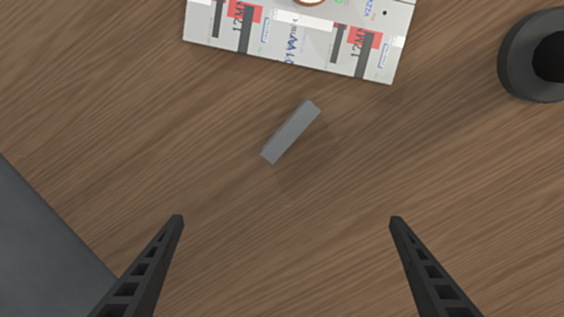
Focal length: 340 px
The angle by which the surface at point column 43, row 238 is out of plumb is 0°.
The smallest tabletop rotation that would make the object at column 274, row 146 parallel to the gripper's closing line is 49°.
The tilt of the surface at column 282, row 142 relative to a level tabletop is 0°.
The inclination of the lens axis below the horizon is 73°.
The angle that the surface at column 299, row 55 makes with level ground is 0°.
